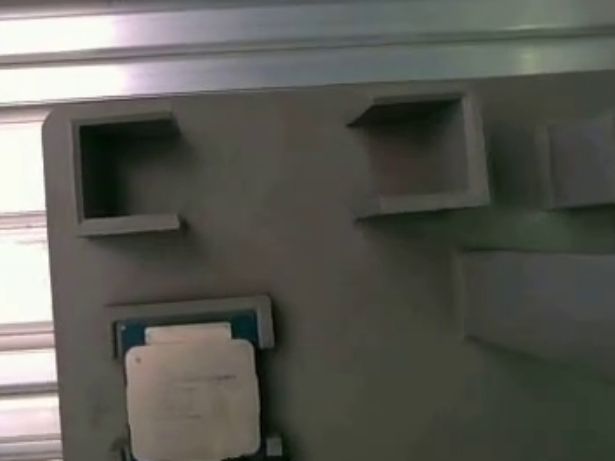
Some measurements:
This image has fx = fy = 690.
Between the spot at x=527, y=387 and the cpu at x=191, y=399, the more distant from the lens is the spot at x=527, y=387.
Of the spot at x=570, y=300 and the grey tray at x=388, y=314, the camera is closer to the spot at x=570, y=300.
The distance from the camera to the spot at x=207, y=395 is 8.8 inches.
